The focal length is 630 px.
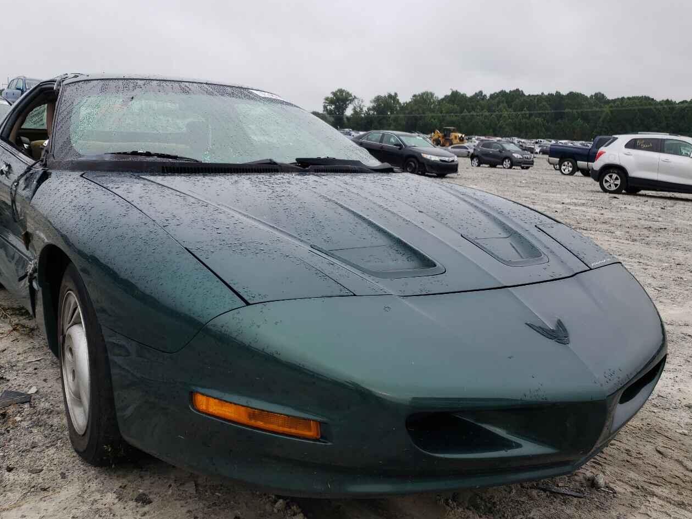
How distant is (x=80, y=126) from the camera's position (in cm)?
263

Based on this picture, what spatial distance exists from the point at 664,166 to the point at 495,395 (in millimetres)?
15151

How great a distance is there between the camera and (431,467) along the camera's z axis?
1.46 metres

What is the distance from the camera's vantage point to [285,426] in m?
1.46

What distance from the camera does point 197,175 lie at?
246 cm

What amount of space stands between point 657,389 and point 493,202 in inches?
48.4

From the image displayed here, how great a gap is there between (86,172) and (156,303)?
1035 millimetres

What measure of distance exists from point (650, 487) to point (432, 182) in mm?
1553

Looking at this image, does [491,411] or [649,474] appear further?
[649,474]

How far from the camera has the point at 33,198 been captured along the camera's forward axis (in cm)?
245

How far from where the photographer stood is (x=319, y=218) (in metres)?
2.06

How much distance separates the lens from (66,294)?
2.14 meters

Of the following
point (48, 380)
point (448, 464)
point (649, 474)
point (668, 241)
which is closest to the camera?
point (448, 464)

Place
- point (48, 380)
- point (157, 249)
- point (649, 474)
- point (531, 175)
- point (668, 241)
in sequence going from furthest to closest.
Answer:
1. point (531, 175)
2. point (668, 241)
3. point (48, 380)
4. point (649, 474)
5. point (157, 249)

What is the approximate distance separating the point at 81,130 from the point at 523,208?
6.30 ft

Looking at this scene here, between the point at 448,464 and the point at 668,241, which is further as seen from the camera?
the point at 668,241

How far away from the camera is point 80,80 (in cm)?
293

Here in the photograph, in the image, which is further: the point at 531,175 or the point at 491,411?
the point at 531,175

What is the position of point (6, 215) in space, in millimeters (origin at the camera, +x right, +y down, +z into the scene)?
(-1553, -202, 2841)

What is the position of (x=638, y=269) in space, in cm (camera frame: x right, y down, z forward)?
(271, 10, 596)

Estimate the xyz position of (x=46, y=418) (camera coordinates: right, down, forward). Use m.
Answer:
(-1.14, 0.60, 2.37)

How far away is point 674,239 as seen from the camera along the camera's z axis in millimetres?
8224

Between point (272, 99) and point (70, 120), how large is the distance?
1.11 meters
